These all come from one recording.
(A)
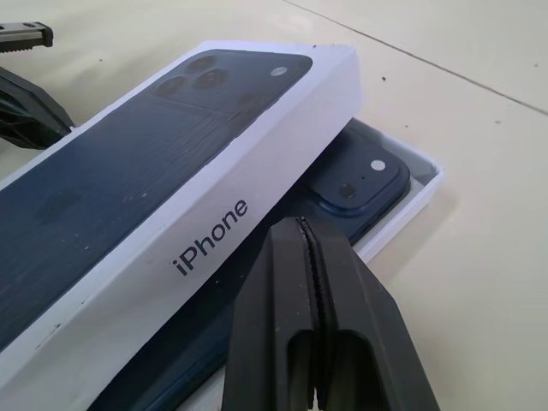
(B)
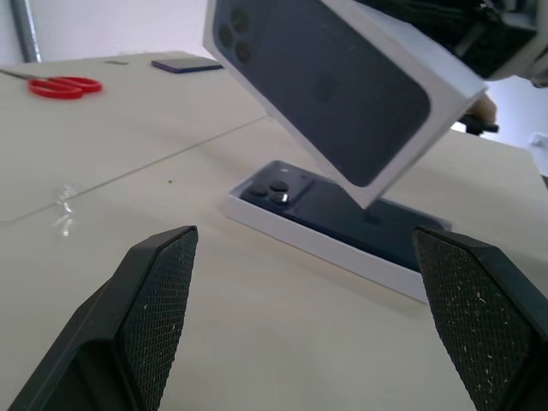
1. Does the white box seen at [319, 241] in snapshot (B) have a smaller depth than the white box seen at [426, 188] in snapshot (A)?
no
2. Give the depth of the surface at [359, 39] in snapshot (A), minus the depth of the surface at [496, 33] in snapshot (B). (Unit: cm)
8.2 centimetres
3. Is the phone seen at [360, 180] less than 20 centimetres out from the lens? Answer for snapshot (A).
yes
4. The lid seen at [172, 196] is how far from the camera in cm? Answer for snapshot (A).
9.6 centimetres
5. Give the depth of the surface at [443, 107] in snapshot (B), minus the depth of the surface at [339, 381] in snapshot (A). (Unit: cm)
8.7 centimetres
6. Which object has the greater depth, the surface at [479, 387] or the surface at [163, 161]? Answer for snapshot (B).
the surface at [163, 161]
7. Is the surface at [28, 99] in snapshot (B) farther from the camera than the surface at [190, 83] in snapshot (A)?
yes
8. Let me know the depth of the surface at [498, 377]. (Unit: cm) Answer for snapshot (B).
6.4 centimetres
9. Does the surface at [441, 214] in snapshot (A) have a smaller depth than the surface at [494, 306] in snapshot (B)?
no
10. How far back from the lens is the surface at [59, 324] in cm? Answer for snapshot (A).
7.8 centimetres
